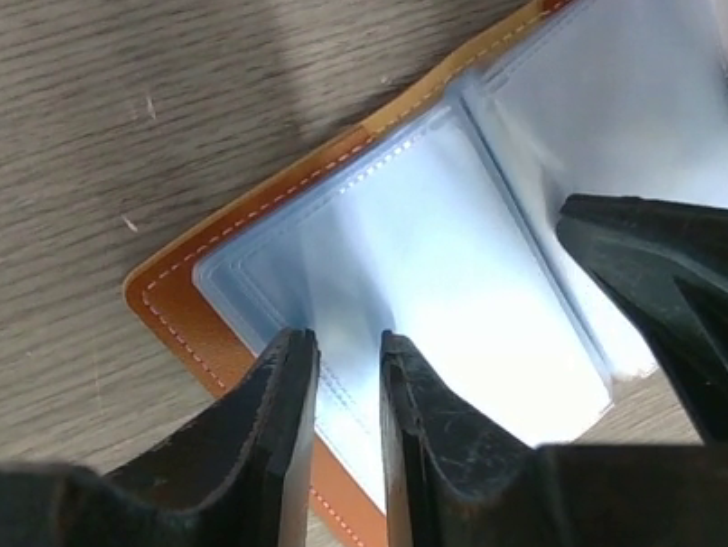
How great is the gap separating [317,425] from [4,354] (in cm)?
6.6

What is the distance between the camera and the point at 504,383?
0.174m

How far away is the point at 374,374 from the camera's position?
16.0 centimetres

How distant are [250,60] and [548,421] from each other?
11.8 cm

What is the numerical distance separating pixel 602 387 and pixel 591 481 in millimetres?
164

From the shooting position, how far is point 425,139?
0.143 metres

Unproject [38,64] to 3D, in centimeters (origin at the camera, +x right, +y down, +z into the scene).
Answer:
(-5.4, -3.5, 11.7)

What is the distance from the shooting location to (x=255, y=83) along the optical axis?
5.14 inches

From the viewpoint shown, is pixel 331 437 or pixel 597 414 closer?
pixel 331 437

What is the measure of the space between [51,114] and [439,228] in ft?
0.257

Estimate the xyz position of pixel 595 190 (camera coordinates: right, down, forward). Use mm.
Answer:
(52, -19, 159)

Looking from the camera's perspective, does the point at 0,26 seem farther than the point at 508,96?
No

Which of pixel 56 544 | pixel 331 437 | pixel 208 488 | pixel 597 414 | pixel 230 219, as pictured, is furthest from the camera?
pixel 597 414

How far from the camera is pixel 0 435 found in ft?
0.468

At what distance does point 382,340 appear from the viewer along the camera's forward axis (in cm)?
14.5

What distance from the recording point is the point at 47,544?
3.1cm

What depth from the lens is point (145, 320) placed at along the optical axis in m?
0.140

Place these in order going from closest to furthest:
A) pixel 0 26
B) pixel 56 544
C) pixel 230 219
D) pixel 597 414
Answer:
1. pixel 56 544
2. pixel 0 26
3. pixel 230 219
4. pixel 597 414

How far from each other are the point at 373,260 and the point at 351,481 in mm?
57

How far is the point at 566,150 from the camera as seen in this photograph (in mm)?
153

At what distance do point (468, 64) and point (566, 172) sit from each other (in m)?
0.033

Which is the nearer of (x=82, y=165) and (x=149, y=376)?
(x=82, y=165)

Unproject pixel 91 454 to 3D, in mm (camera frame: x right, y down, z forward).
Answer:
(-58, 39, 152)
